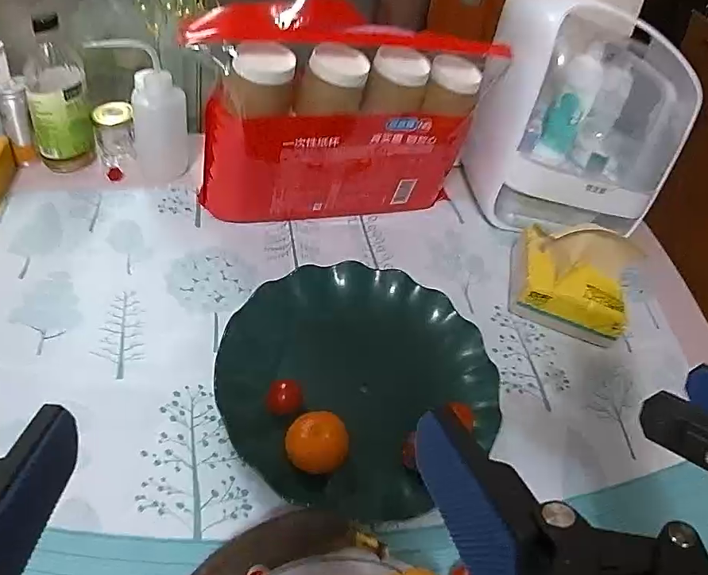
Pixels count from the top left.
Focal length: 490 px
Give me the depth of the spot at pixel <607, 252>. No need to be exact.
Approx. 47 cm.
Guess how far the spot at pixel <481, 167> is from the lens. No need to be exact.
Approx. 58 cm.
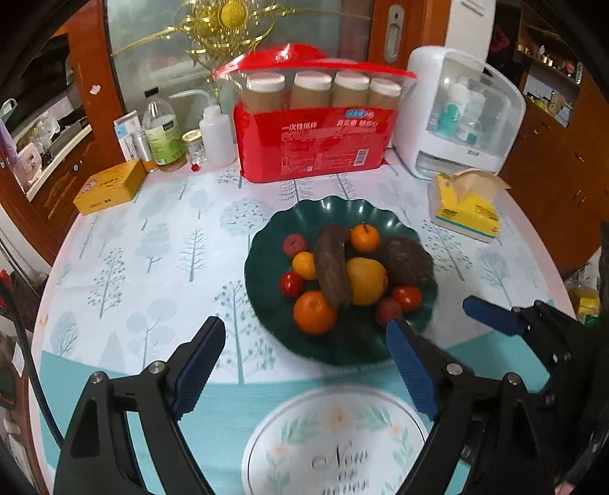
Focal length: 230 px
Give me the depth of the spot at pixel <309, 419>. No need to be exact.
Approx. 20 cm.
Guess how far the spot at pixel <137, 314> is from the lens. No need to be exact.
Approx. 25 cm.
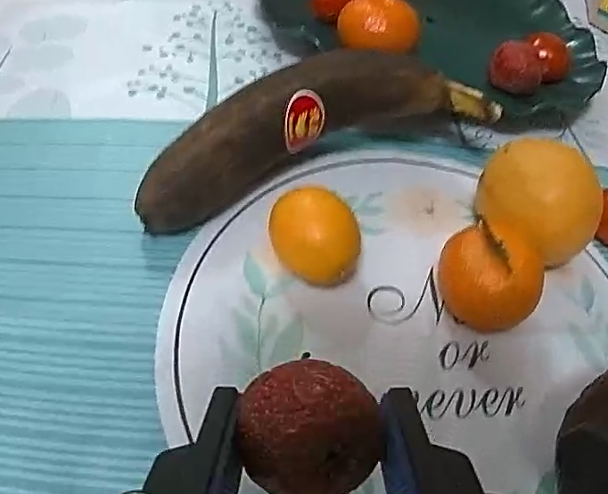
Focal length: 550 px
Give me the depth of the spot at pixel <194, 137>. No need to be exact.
Approx. 20 cm.
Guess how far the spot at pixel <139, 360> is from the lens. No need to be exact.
Approx. 17 cm.
